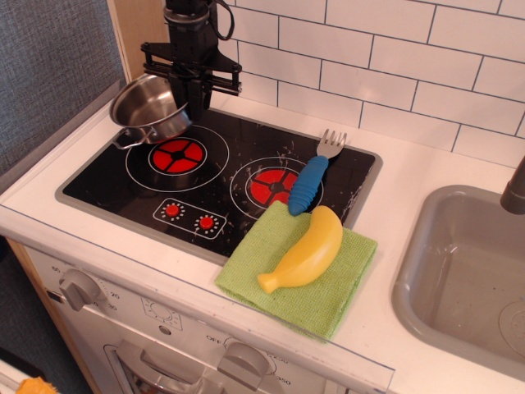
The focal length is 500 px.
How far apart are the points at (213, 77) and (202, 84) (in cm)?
1.6
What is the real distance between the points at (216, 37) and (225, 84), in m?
0.050
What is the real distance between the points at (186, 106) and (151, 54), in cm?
6.0
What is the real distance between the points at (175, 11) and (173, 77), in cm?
6.7
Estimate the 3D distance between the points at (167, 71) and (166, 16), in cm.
6.0
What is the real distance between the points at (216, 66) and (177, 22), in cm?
5.5
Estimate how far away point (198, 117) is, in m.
0.505
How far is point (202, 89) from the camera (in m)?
0.476
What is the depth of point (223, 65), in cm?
46.4
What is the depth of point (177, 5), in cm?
42.6
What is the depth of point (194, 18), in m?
0.431
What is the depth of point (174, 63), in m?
0.483
